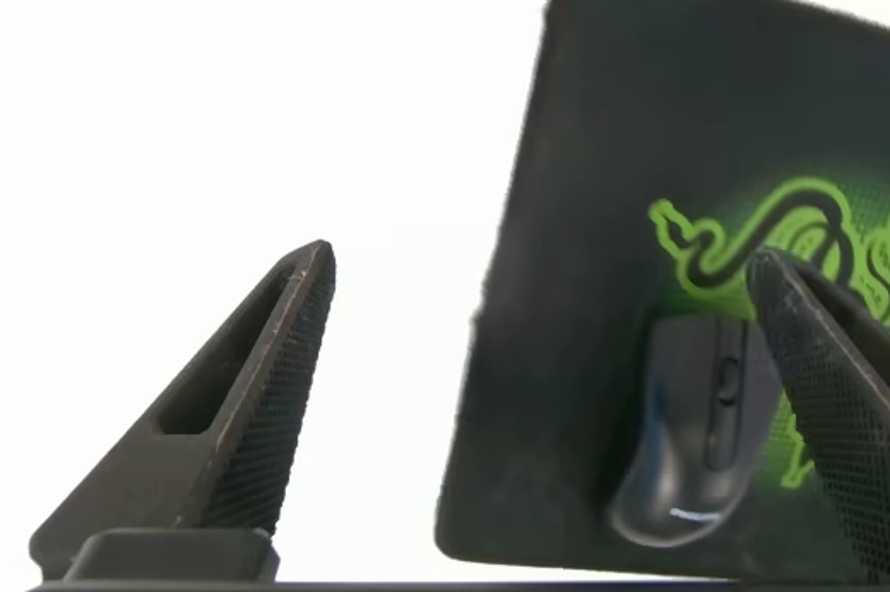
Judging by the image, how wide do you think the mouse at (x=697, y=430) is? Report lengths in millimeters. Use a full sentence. In reality, the mouse at (x=697, y=430) is 47 mm wide.
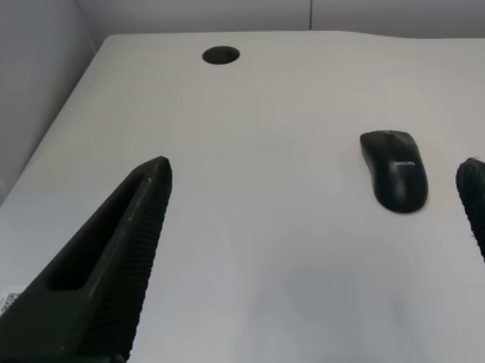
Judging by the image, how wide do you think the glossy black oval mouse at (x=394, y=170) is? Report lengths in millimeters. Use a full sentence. In reality, the glossy black oval mouse at (x=394, y=170) is 51 mm wide.
